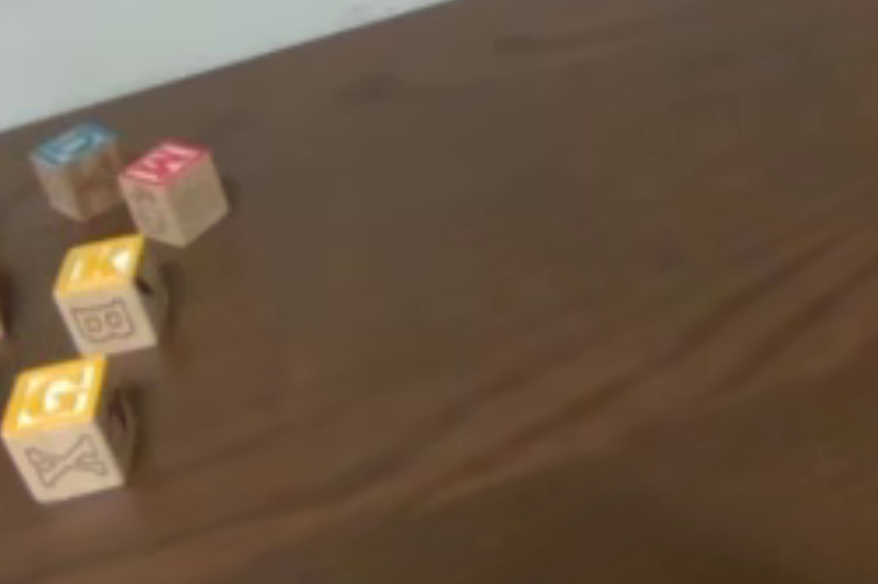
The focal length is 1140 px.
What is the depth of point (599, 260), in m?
0.41
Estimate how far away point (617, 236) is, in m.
0.42
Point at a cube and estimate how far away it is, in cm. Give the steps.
Location: (68, 421)
Opposite edges: (52, 365), (84, 493)
Span in pixels = √((84 − 52)² + (493 − 365)²) = 132 px
Actual span ≈ 4.1 cm
Depth = focal length × actual span ÷ span in pixels = 1140 × 4.1 ÷ 132 = 35.4 cm
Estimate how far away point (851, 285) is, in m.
0.37
